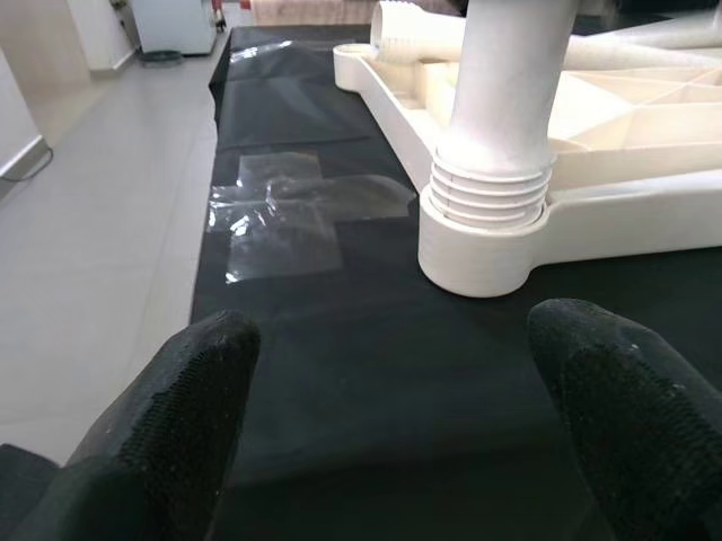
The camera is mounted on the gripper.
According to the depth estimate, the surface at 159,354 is 8 cm from the camera.
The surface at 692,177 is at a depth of 23 cm.
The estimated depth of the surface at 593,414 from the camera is 8 cm.
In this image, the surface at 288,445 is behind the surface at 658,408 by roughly 10 cm.
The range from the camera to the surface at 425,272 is 23 cm.
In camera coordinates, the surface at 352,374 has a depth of 19 cm.
